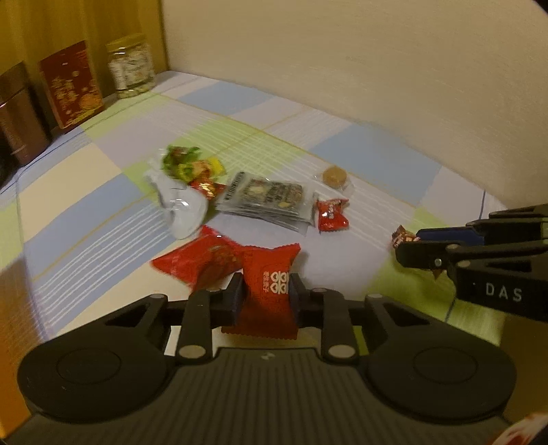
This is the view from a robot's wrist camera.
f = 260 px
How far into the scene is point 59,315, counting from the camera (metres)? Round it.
Around 0.16 meters.
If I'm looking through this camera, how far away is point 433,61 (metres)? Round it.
Around 0.22 meters.
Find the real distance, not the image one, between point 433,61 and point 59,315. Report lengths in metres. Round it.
Around 0.49 meters.
